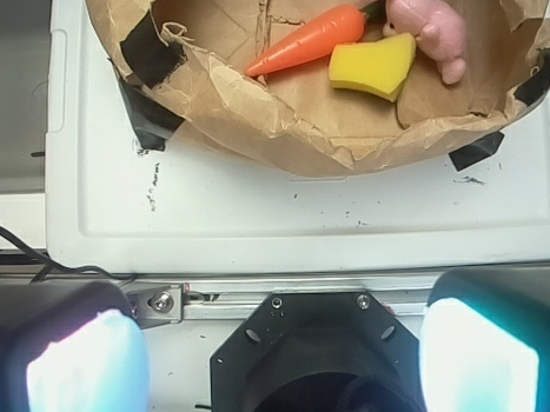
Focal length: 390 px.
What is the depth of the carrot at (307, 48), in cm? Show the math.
Physical size ≈ 2.4 cm
Endpoints: (298, 30), (313, 60)
Size in the image = √((313 - 298)² + (60 - 30)²) = 34 px
Distance = focal length × physical size / size in the image = 390 × 2.4 / 34 = 27.5 cm
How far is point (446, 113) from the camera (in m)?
0.290
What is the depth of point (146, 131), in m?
0.265
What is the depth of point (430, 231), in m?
0.286
